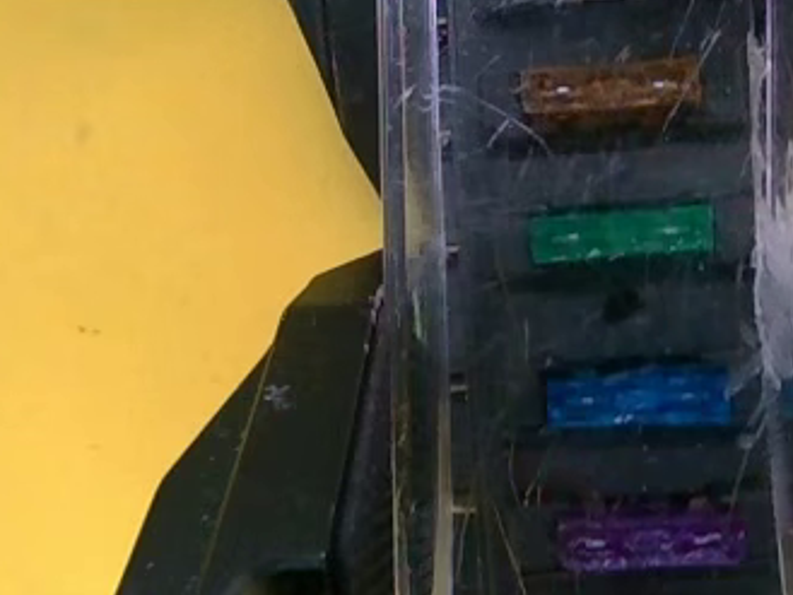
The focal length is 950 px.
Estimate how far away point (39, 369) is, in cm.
13.8
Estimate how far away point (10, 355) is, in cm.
13.8
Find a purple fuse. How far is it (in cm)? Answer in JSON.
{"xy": [613, 540], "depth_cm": 8.9}
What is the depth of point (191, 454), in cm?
6.7
